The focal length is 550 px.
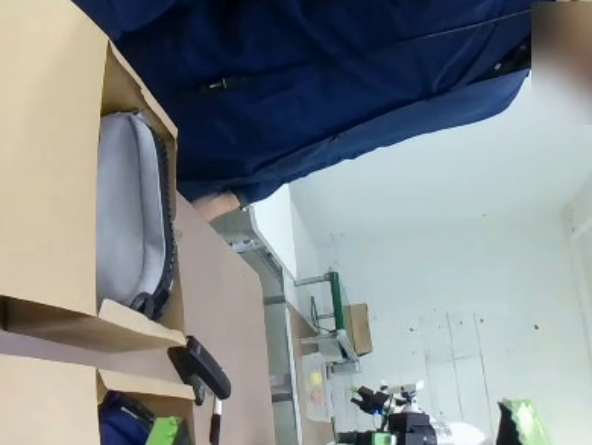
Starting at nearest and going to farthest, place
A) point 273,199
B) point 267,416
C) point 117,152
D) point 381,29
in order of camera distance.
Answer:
point 117,152 < point 381,29 < point 267,416 < point 273,199

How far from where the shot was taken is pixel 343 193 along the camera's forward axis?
3375 mm

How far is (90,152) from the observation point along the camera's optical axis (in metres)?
0.390

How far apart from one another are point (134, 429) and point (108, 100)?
0.315 metres

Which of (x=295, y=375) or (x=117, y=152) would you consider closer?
(x=117, y=152)

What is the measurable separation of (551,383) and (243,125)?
3420 mm

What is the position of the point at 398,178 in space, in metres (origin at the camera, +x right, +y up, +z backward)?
(0.614, 0.270, -3.281)

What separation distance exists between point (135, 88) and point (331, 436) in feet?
7.453

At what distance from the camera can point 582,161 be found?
124.77 inches

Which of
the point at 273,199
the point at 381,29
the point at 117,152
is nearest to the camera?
the point at 117,152

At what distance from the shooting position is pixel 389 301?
375.2 centimetres

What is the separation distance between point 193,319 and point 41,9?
52.7 cm

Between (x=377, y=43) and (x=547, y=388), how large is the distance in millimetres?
3435

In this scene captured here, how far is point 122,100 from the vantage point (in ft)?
1.709

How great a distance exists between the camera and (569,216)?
12.223 ft

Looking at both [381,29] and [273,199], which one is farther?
[273,199]

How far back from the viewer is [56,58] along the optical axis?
0.367 metres

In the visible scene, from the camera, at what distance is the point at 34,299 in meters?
0.307

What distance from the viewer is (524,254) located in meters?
3.720

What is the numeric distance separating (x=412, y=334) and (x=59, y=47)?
3.548m

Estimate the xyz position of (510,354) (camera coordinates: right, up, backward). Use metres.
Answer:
(1.476, -0.898, -3.517)

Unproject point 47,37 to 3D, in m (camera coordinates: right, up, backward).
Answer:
(-0.181, 0.137, -0.360)

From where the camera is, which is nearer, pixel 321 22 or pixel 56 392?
pixel 56 392
